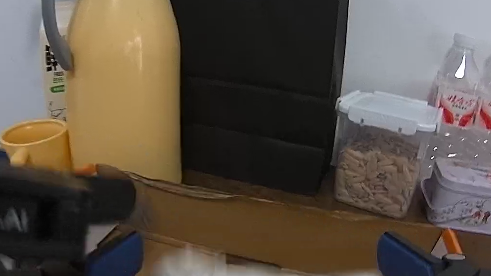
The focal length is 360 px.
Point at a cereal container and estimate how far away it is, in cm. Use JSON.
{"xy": [383, 132], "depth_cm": 38.4}
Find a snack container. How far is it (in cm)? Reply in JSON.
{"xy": [464, 197], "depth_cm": 37.3}
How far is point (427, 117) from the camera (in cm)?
38.0
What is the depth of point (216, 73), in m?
0.458
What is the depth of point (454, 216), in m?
0.381
